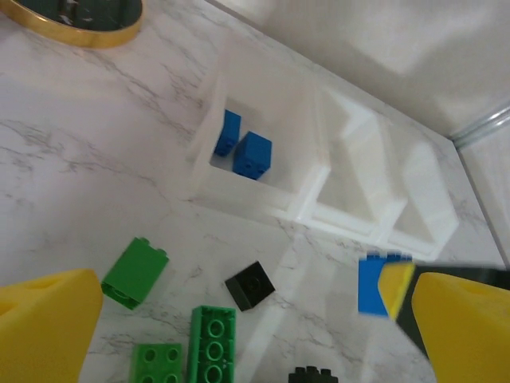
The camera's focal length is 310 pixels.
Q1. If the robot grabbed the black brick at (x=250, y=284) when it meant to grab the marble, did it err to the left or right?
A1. Right

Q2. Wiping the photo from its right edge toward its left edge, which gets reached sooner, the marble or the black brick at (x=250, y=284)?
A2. The black brick

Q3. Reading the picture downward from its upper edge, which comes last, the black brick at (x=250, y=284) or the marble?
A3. The black brick

